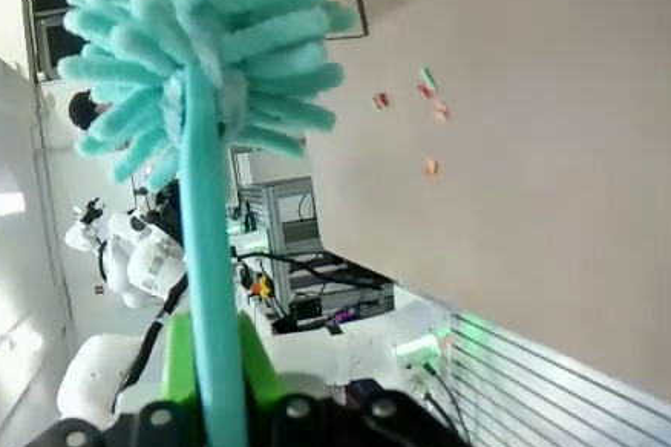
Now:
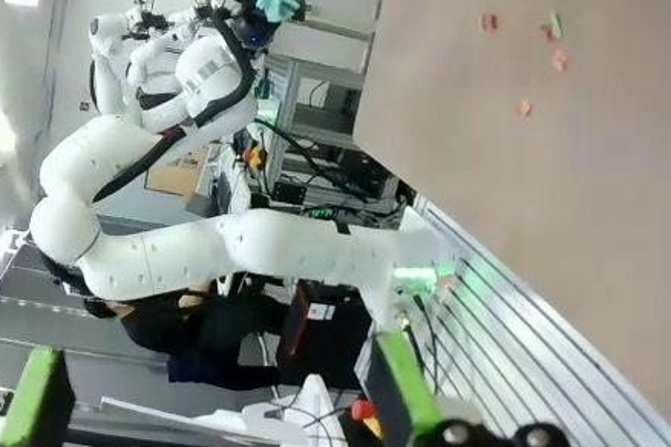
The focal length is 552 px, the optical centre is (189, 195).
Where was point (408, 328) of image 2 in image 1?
[427, 395]
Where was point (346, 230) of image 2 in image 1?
[339, 330]
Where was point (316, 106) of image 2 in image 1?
[307, 218]
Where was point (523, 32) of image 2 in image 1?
[407, 99]
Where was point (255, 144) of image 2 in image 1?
[259, 275]
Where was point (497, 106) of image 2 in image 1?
[411, 173]
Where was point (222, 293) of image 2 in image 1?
hidden
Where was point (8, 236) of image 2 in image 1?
hidden
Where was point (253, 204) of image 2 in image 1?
[278, 330]
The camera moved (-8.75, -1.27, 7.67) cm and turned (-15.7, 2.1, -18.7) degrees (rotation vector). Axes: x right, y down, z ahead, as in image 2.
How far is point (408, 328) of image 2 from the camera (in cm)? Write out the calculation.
Match in image 1: (427, 395)
Lens distortion: too large to triangulate
Depth by eye ≈ 90.0 cm
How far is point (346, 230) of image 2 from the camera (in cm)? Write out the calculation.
Match in image 1: (339, 330)
Lens distortion: small
Without the rotation = (339, 330) rotated by (15.7, -2.1, 18.7) degrees = (288, 214)
Shift in x = 288 - 346 = -58 px
Pixels from centre = 288 - 189 = 99 px
Depth = (focal length × move right - pixels from centre × move ahead) / shift = (552 × (-8.75) - 99 × 7.67) / (-58) = (-4830 - 759.33) / (-58) = -5589.33 / (-58) = 96.4 cm
